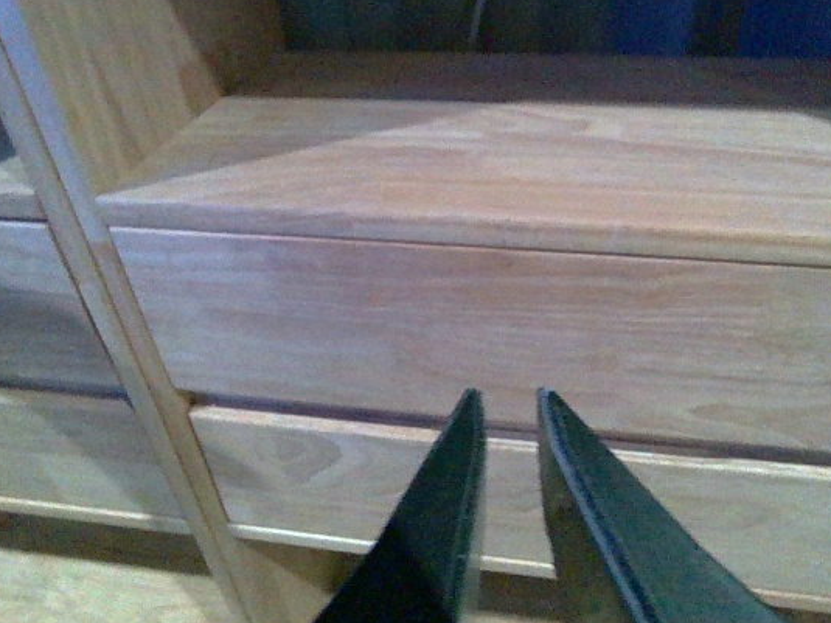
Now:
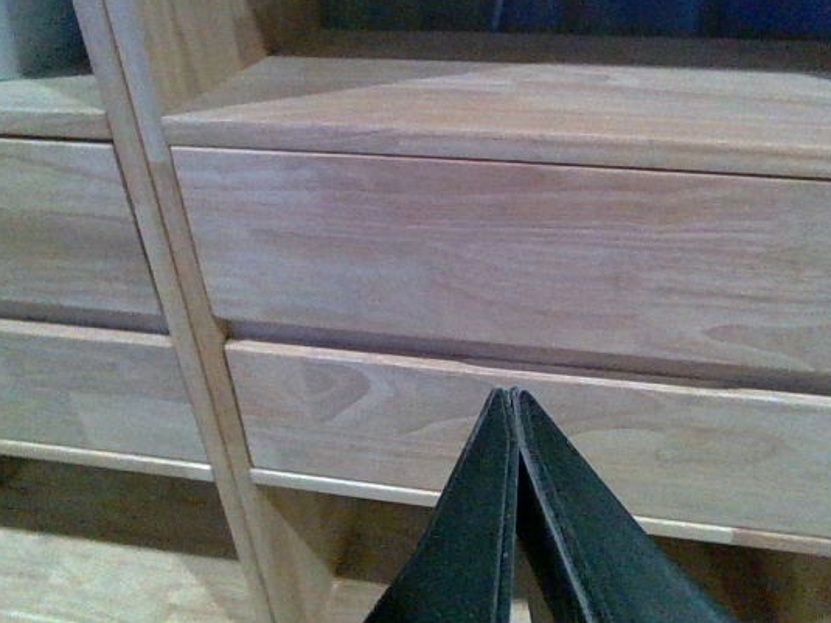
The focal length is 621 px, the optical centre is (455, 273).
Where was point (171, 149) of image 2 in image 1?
[110, 230]
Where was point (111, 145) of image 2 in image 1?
[45, 224]
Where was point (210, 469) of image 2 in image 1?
[186, 524]
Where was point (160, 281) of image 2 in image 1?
[115, 355]
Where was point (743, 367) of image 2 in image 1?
[732, 440]
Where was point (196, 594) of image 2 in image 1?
[189, 615]
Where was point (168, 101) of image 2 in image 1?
[103, 178]
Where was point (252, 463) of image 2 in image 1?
[228, 519]
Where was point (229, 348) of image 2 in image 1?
[194, 416]
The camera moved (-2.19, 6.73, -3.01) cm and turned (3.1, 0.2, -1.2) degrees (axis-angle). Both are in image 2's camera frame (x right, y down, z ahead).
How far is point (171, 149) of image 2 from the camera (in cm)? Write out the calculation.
Same point in image 1: (110, 230)
Lens distortion: small
With the camera's turn undone = (110, 230) rotated by (-3.1, -0.2, 1.2) degrees = (109, 256)
Shift in y = 256 - 149 = 107 px
Pixels from centre = 256 - 273 = -17 px
Depth = (focal length * move down - pixels from centre * move ahead) / shift = (621 * 6.73 - (-17) * (-3.01)) / 107 = (4179.33 - 51.17) / 107 = 4128.16 / 107 = 38.6 cm
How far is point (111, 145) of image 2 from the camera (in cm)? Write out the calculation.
Same point in image 1: (45, 224)
Lens distortion: small
With the camera's turn undone = (45, 224) rotated by (-3.1, -0.2, 1.2) degrees = (44, 249)
Shift in y = 249 - 145 = 104 px
Pixels from centre = 249 - 273 = -24 px
Depth = (focal length * move down - pixels from centre * move ahead) / shift = (621 * 6.73 - (-24) * (-3.01)) / 104 = (4179.33 - 72.24) / 104 = 4107.09 / 104 = 39.5 cm
